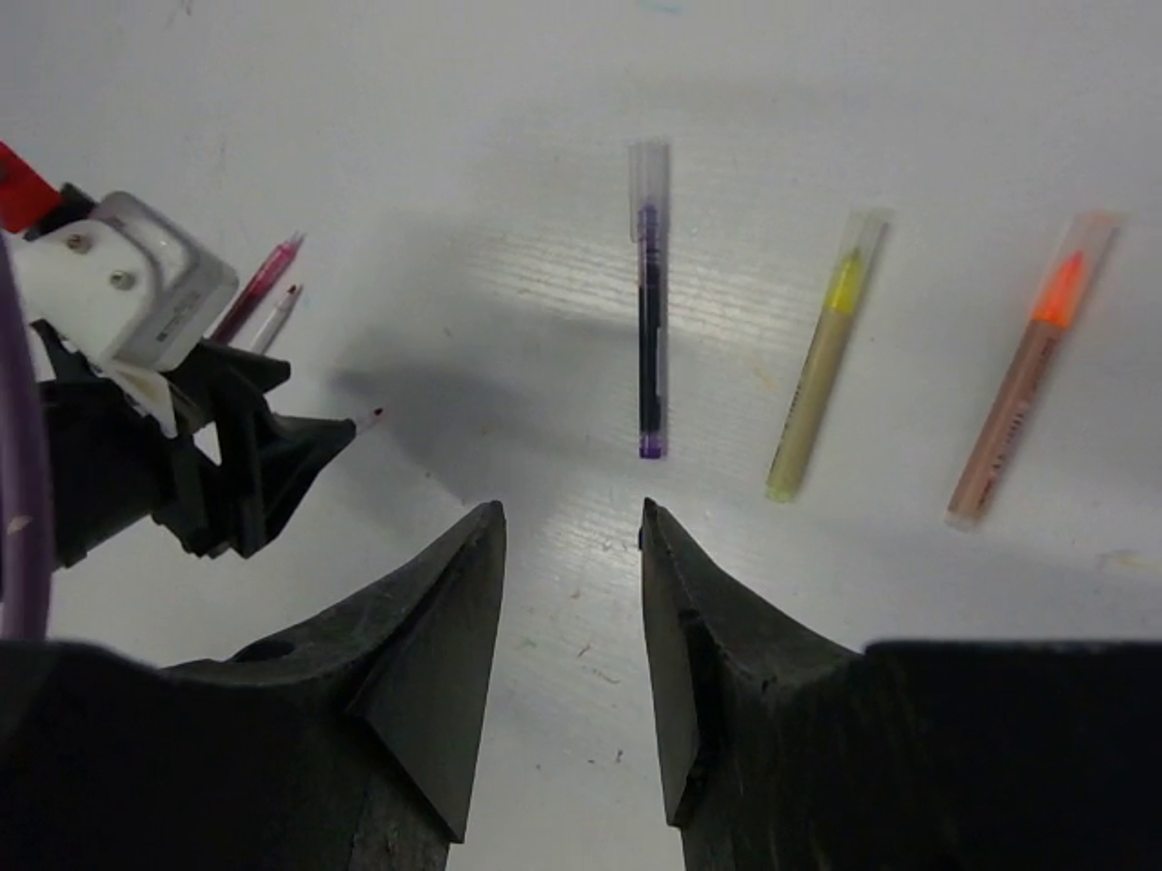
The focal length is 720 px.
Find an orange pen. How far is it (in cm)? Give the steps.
Location: (1075, 264)
Edge pixels: (955, 526), (1100, 213)
Span in the image = sqrt((1100 - 955)^2 + (526 - 213)^2) = 345 px
Actual span: about 12.2 cm
Distance from the camera = focal length * actual span / span in the image = 720 * 12.2 / 345 = 25.5 cm
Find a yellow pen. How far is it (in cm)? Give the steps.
Location: (865, 227)
Edge pixels: (777, 500), (872, 211)
Span in the image = sqrt((872 - 777)^2 + (500 - 211)^2) = 304 px
Actual span: about 12.2 cm
Distance from the camera = focal length * actual span / span in the image = 720 * 12.2 / 304 = 28.9 cm
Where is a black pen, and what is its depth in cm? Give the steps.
Location: (647, 155)
Edge pixels: (649, 140), (649, 458)
Span in the image = 458 - 140 = 318 px
Actual span: about 14.2 cm
Distance from the camera = focal length * actual span / span in the image = 720 * 14.2 / 318 = 32.2 cm
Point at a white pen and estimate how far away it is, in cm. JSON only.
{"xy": [280, 313], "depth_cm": 42.0}
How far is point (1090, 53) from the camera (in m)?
0.247
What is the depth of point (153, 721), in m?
0.041
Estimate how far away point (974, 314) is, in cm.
26.7
